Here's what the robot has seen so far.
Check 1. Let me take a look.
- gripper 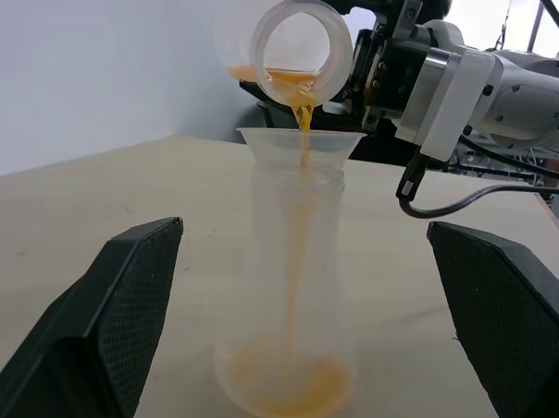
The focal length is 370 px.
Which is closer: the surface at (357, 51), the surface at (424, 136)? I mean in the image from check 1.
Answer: The surface at (424, 136).
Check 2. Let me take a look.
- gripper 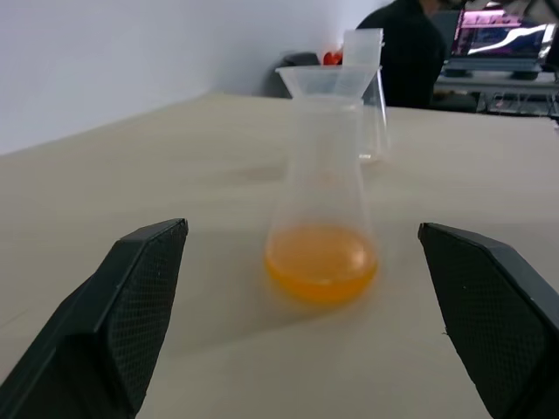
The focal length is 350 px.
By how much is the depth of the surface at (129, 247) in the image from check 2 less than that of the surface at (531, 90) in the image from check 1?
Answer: 136mm.
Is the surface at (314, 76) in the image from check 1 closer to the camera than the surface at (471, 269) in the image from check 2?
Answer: Nope.
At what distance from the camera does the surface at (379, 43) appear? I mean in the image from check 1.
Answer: Roughly 195mm.
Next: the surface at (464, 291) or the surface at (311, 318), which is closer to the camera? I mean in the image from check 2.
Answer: The surface at (464, 291).
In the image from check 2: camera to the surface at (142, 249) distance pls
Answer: Roughly 72mm.
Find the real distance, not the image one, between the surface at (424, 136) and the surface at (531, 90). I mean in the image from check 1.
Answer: Roughly 86mm.
